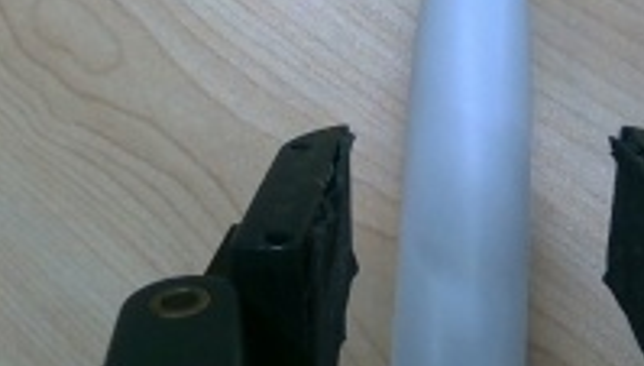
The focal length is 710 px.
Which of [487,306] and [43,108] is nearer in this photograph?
[487,306]

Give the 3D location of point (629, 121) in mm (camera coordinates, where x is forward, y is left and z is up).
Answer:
(142, -65, 13)

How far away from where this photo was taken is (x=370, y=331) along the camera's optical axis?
0.15 meters

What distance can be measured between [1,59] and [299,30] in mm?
68

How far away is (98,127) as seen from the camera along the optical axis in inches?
6.40

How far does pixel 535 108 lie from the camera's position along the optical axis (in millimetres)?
146

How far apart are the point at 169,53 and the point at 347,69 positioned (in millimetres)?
40

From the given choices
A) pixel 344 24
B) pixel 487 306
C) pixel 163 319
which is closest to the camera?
pixel 163 319

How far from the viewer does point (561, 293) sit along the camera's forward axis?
14.1cm

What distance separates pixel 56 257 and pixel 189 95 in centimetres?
4.4

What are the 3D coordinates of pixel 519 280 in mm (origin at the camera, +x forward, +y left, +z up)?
(128, -37, -18)

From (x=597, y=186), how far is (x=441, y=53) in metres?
0.04

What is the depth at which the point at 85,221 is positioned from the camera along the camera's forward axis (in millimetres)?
161

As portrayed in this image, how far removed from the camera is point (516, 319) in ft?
0.41

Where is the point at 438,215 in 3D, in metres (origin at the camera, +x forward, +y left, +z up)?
(0.129, -0.022, -0.006)

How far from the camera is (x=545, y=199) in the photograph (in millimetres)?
144

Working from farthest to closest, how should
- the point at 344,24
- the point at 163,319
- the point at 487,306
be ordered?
1. the point at 344,24
2. the point at 487,306
3. the point at 163,319

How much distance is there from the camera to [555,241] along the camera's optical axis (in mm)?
143

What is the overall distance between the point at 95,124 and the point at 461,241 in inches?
3.40

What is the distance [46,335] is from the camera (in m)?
0.16

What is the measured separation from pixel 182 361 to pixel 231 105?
0.327 ft

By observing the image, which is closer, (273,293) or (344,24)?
(273,293)

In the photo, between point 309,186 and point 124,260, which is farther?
point 124,260
